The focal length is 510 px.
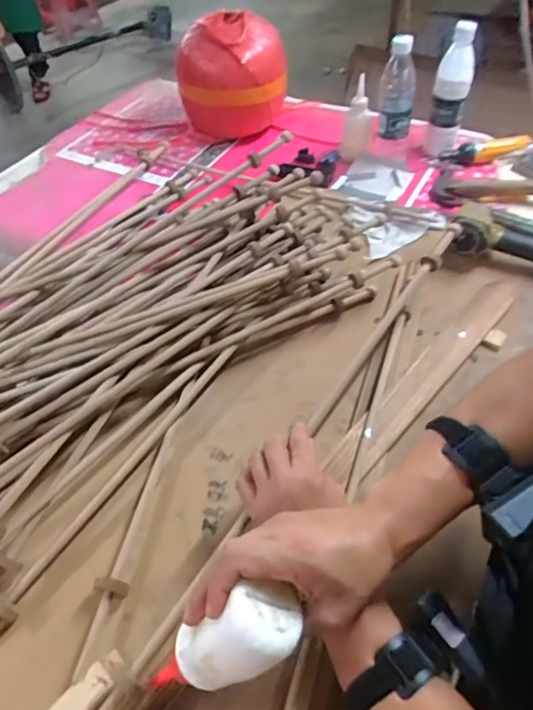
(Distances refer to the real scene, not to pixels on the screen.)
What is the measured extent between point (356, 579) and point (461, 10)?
7.621 ft

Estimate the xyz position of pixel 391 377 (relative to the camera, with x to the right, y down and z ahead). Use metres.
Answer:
(0.157, 0.028, 0.639)

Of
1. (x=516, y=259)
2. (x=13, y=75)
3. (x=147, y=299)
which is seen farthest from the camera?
(x=13, y=75)

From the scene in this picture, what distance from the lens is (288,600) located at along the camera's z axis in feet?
1.20

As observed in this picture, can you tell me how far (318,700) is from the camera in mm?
448

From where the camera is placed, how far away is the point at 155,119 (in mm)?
1115

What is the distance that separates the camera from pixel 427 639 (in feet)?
1.32

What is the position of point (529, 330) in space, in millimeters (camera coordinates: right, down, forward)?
(353, -33, 682)

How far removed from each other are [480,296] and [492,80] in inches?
57.34

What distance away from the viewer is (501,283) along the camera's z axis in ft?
2.38

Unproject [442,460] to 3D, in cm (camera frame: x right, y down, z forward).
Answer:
(13.9, 8.3, 40.2)

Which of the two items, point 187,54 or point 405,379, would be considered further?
point 187,54

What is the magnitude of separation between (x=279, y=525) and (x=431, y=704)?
6.72 inches

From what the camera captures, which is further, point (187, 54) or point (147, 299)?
point (187, 54)

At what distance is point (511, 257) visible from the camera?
77.0 centimetres

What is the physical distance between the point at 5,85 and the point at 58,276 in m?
1.86

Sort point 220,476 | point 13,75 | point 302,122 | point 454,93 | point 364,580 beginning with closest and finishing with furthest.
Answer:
point 364,580, point 220,476, point 454,93, point 302,122, point 13,75

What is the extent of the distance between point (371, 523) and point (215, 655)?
146 millimetres

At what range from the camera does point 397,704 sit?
366 millimetres

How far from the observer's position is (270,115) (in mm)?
1004

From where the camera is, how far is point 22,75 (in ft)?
7.03

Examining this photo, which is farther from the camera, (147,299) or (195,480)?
(147,299)

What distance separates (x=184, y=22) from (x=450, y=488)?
254.2cm
